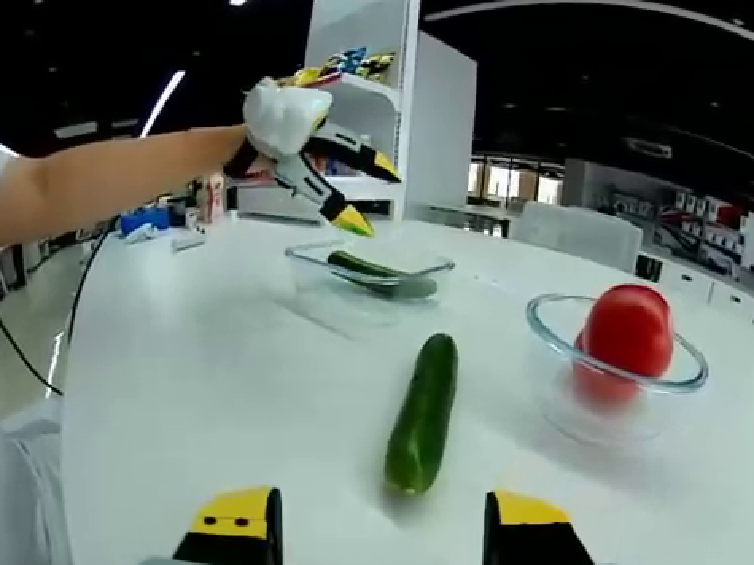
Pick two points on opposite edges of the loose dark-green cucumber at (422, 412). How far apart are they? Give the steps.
True span ≈ 2.9 cm
Opposite edges: (401, 408), (449, 419)
Span in the image = √((449 − 401)² + (419 − 408)²) = 49 px
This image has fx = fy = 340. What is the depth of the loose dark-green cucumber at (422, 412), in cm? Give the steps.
Depth = focal length × true span ÷ span in the image = 340 × 2.9 ÷ 49 = 20.1 cm
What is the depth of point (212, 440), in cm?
18.5
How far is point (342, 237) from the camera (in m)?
0.878
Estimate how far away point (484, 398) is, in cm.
24.8
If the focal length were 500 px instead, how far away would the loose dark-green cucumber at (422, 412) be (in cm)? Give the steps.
Depth = focal length × true span ÷ span in the image = 500 × 2.9 ÷ 49 = 29.6 cm
